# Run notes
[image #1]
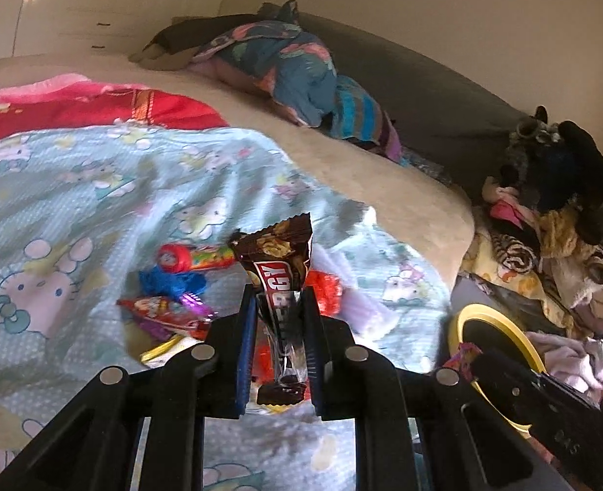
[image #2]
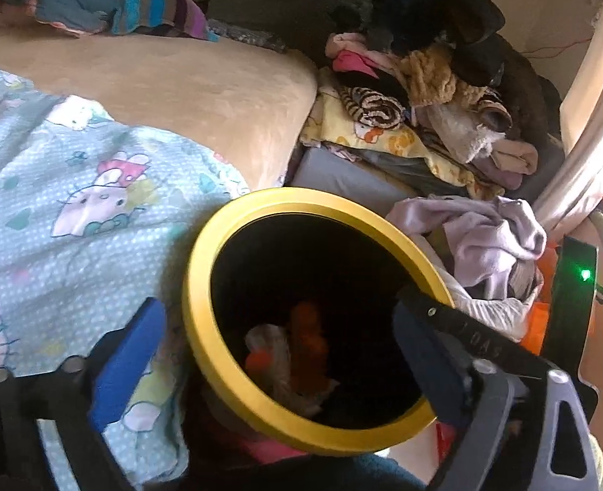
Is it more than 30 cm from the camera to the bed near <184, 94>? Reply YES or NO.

YES

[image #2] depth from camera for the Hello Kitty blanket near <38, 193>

It's about 19.1 cm away.

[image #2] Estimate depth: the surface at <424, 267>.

Around 32.3 cm.

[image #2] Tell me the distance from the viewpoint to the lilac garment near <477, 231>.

Roughly 63.3 cm from the viewpoint.

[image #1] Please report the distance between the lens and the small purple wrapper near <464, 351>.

Close to 17.9 cm.

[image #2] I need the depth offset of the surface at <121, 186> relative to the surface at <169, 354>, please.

About 4.8 cm further away.

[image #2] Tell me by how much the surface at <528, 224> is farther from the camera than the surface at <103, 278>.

Approximately 42.2 cm.

